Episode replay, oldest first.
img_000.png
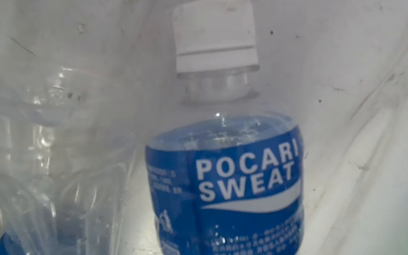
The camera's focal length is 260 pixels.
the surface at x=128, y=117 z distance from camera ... 138mm.
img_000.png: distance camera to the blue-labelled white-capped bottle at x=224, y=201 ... 80mm.
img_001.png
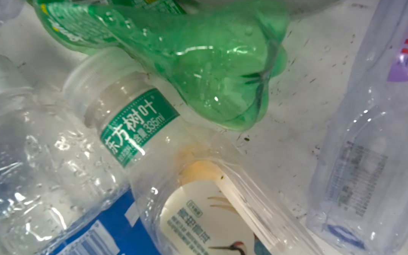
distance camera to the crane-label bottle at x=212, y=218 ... 110mm.
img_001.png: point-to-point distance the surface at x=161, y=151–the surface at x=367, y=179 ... 107mm.
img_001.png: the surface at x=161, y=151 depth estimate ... 119mm.
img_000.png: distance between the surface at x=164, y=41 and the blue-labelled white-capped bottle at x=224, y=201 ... 83mm.
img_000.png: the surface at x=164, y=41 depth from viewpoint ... 129mm.
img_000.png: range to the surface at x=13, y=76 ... 136mm.
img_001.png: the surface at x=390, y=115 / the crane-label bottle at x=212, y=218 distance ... 103mm.
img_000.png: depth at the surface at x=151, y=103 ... 136mm.
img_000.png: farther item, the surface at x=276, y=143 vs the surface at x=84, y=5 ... The surface at x=84, y=5.
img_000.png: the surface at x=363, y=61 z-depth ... 128mm.
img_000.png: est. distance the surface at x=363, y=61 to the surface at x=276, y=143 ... 81mm.
